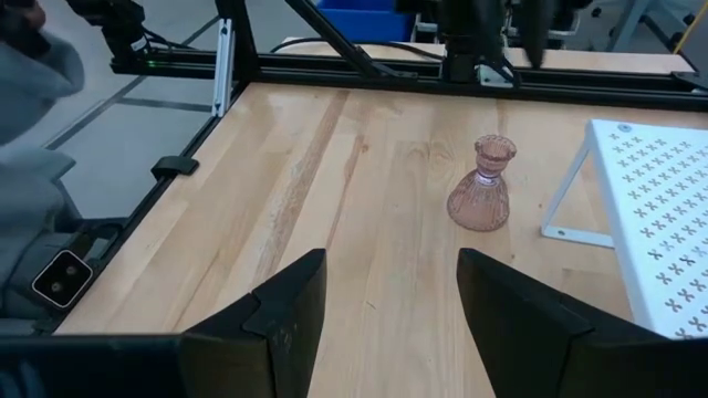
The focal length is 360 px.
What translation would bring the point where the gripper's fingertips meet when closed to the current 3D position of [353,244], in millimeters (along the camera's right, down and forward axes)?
(-13, 29, 273)

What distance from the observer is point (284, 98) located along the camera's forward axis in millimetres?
590

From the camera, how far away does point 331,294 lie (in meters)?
0.34

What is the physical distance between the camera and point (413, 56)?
0.66m

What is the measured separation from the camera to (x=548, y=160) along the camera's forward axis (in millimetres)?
458

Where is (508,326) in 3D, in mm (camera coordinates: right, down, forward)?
(33, 27, 76)

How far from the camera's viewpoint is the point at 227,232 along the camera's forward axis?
40.1 cm

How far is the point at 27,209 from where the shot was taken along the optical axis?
0.65 metres

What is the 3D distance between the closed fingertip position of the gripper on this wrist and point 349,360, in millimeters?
226

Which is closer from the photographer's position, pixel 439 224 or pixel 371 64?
pixel 439 224

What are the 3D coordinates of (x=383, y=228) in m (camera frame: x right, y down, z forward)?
(0.030, 0.031, 0.396)

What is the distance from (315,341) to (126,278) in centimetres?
35.9

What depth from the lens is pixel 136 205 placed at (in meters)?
0.43

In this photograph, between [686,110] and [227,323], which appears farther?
[686,110]

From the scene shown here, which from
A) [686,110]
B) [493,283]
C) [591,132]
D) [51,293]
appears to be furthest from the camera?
[686,110]

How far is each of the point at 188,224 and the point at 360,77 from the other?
1.153 ft

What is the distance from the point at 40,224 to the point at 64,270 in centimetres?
47.7

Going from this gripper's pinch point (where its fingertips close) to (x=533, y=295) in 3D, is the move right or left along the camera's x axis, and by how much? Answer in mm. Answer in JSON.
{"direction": "right", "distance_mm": 26}

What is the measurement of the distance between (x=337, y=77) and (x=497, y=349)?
567 mm

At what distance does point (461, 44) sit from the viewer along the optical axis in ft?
1.72

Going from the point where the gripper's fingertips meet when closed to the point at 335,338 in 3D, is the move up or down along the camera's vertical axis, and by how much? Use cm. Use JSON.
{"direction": "down", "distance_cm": 10.4}

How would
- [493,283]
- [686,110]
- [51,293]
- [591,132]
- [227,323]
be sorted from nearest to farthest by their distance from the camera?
[227,323]
[493,283]
[591,132]
[51,293]
[686,110]

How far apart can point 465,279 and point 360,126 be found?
0.45 metres

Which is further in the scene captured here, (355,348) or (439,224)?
(439,224)

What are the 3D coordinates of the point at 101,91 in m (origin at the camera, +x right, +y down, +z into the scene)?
(-1.606, -0.691, 2.233)

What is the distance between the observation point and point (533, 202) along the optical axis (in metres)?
0.41

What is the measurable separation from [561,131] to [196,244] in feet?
1.64
